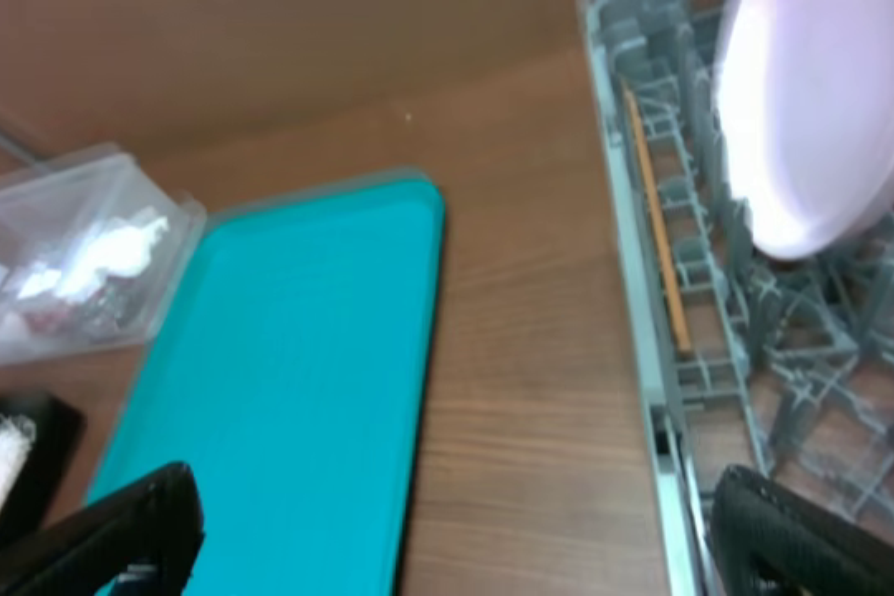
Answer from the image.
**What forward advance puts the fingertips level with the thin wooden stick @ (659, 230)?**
Approximately 0.274 m.

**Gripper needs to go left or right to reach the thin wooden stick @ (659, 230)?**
Right, that's it.

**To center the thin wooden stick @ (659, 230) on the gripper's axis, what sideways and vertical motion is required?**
It's 0.136 m to the right and 0.038 m down in the gripper's frame.

